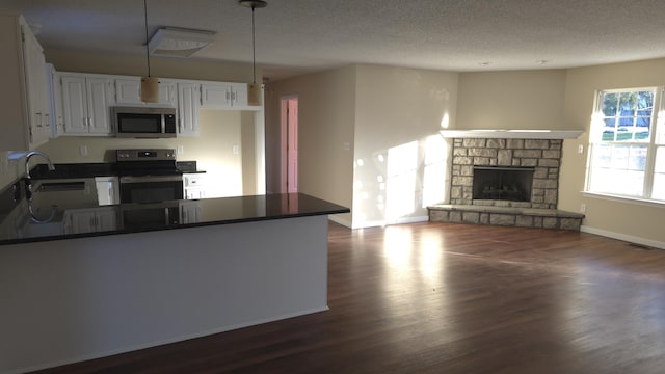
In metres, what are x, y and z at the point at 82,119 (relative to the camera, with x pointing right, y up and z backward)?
(-2.93, 0.79, -5.18)

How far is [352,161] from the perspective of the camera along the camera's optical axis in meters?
6.30

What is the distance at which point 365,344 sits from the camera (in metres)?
3.01

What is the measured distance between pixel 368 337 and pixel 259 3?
7.95 feet

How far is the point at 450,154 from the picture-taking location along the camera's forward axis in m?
7.08

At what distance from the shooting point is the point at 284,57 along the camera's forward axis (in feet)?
18.2

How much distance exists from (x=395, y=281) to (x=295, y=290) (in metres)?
1.23

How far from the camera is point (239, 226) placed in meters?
3.09

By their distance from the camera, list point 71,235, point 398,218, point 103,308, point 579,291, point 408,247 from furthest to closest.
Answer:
point 398,218
point 408,247
point 579,291
point 103,308
point 71,235

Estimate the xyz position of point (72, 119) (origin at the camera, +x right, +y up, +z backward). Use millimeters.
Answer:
(-3031, 781, -5137)

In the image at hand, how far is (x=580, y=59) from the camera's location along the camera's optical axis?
552 centimetres

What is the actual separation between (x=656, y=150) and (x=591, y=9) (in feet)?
11.1

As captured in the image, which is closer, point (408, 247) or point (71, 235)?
point (71, 235)

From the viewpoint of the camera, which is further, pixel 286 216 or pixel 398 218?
pixel 398 218

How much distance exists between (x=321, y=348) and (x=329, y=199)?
4116 mm

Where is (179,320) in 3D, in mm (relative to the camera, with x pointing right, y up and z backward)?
(-1042, -908, -2998)

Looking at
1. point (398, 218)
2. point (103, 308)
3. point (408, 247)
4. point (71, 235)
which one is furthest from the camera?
point (398, 218)

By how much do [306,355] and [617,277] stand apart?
3.37 m

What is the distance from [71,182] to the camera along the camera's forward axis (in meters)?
4.52

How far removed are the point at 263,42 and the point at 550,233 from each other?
4.70 meters

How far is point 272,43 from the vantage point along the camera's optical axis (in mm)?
4535

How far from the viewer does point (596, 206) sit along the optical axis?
6.20m
